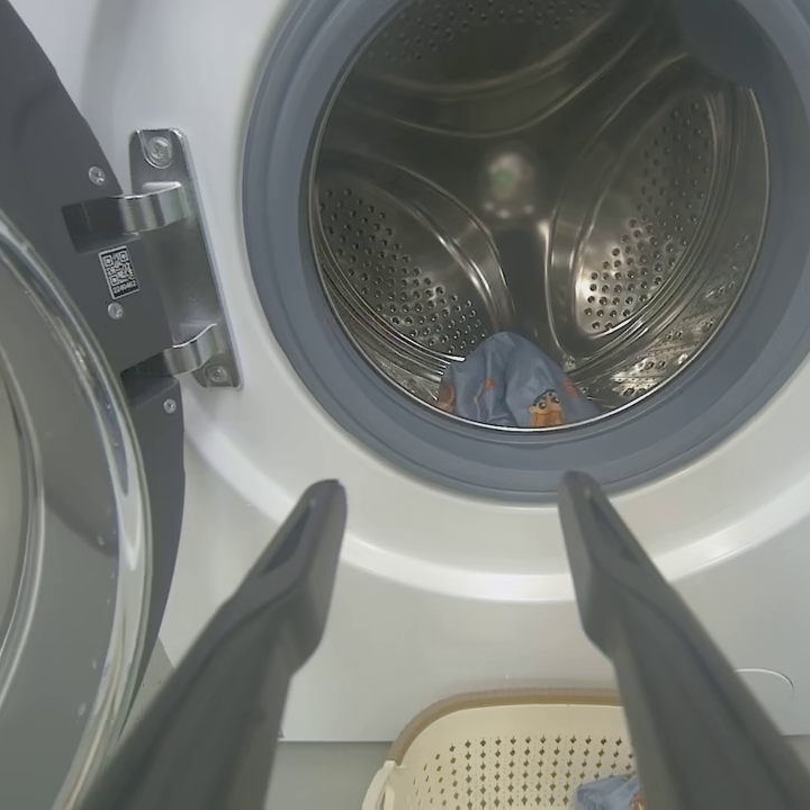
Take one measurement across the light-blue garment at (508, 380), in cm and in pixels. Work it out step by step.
Actual size ≈ 12.9 cm
Edge pixels: (448, 368), (579, 394)
Size in pixels = sqrt((579 - 448)^2 + (394 - 368)^2) = 134 px
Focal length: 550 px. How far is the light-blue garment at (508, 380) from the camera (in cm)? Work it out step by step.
Distance = focal length * actual size / size in pixels = 550 * 12.9 / 134 = 52.9 cm
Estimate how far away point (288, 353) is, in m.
0.328
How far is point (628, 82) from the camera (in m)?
0.549
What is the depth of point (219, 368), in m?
0.329
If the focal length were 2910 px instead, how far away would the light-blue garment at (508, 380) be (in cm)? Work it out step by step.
Distance = focal length * actual size / size in pixels = 2910 * 12.9 / 134 = 280.1 cm
